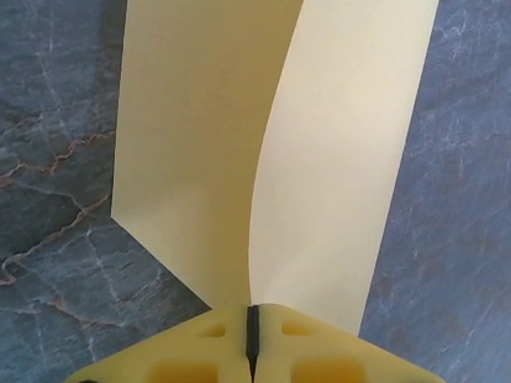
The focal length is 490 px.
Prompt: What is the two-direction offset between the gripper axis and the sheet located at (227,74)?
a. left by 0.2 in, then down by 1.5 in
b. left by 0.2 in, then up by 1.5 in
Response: b

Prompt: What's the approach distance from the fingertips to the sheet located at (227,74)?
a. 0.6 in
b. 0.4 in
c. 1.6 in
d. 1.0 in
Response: c

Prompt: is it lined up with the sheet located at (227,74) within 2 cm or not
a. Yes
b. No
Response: b

